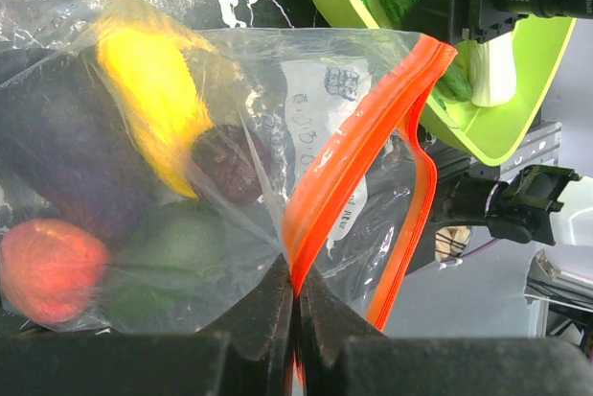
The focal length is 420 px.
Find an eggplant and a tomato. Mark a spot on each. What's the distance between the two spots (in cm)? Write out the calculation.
Eggplant: at (57, 141), depth ≈ 27.0 cm
Tomato: at (47, 267), depth ≈ 27.1 cm
Offset across the image ≈ 8.3 cm
Depth offset = 27.1 − 27.0 = 0.1 cm
Straight-line distance = √(offset across the image² + depth offset²) = √(8.3² + 0.1²) = 8.3 cm
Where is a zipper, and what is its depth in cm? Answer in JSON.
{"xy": [354, 161], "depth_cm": 12.2}
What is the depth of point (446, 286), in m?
0.629
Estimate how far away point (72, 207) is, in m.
0.281
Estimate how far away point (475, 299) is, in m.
0.692
